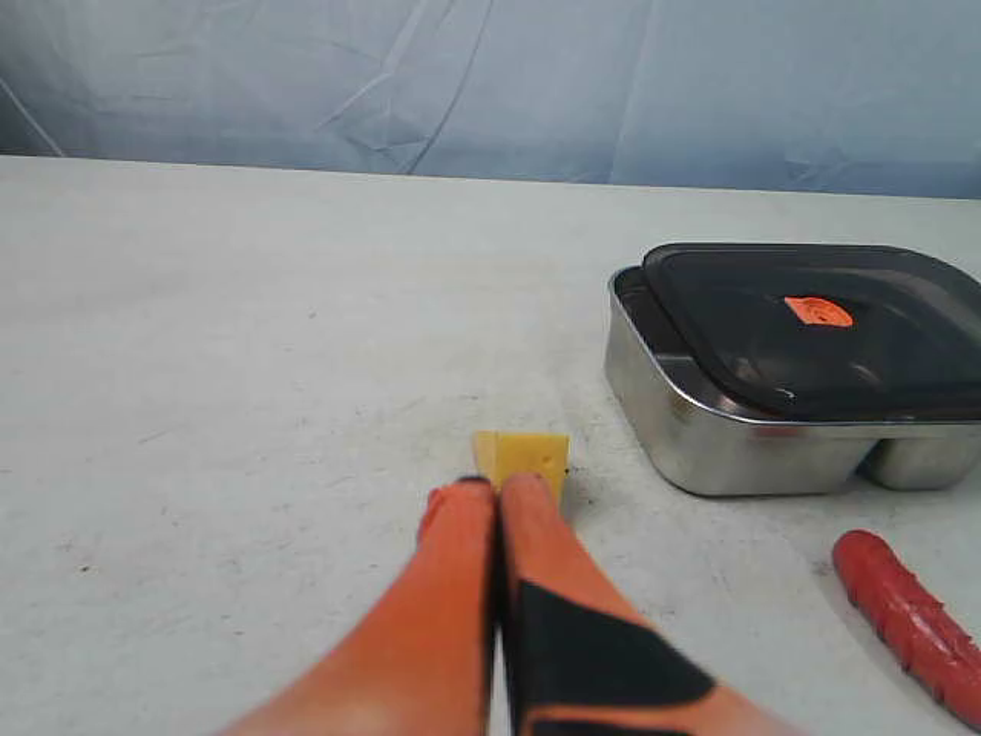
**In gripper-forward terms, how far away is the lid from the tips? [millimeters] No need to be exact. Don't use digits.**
Two hundred seventy-six millimetres.

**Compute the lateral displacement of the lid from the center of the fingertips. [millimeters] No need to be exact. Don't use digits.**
One hundred seventy-two millimetres to the right.

